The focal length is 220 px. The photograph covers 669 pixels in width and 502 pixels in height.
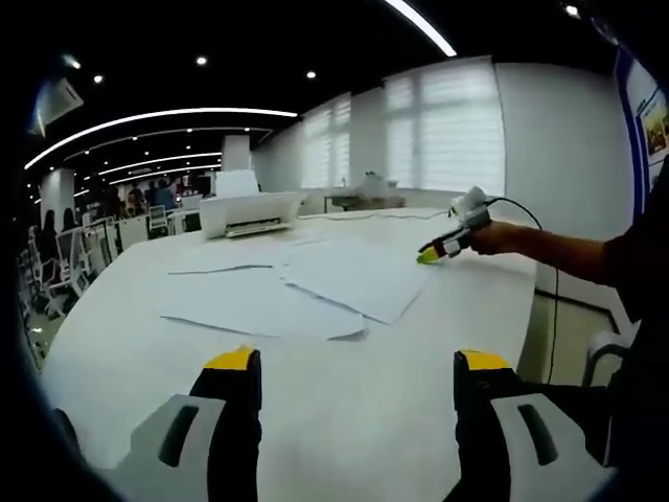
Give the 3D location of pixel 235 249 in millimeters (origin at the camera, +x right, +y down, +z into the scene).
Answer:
(-330, -6, 556)

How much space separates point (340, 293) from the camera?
327 millimetres

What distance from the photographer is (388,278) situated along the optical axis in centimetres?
38.3

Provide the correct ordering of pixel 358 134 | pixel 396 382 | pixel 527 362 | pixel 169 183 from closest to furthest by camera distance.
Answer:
pixel 396 382
pixel 527 362
pixel 358 134
pixel 169 183

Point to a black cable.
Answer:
[557, 303]

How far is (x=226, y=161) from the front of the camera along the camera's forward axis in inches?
185.71

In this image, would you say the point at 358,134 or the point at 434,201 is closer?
the point at 434,201

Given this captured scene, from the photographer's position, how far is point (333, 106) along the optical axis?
11.531ft

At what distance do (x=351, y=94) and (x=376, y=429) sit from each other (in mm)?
4169

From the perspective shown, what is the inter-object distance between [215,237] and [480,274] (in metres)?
0.83

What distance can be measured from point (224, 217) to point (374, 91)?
10.727 feet

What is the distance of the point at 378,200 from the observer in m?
2.65

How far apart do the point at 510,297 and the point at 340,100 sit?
423.7 cm

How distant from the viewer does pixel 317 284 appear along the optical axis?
35.5 cm

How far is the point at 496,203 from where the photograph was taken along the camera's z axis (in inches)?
76.39

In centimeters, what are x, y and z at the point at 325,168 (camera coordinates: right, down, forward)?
(-52.6, -155.7, 394.2)

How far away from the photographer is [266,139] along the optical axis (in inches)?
233.13

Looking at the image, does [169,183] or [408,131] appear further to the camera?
[169,183]
